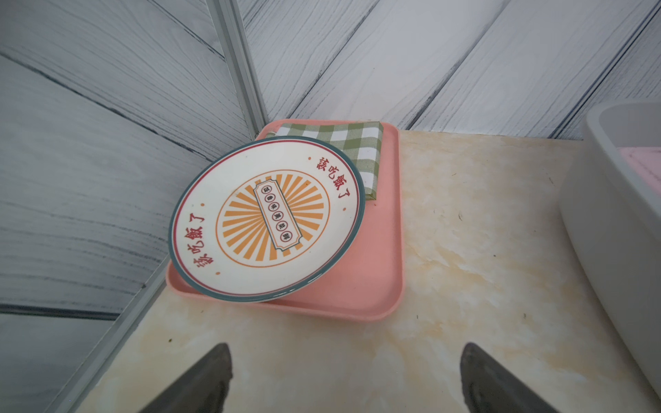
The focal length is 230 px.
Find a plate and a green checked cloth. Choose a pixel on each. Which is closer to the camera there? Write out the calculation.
Plate: pixel (267, 217), depth: about 25.1 cm
Green checked cloth: pixel (354, 138), depth: about 33.6 cm
Compare the depths: 25.1 < 33.6
Closer: plate
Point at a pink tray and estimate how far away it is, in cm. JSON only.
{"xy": [359, 291], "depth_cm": 20.4}
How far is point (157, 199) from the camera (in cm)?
28.3
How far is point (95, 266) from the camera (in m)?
0.229
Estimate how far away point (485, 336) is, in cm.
17.9
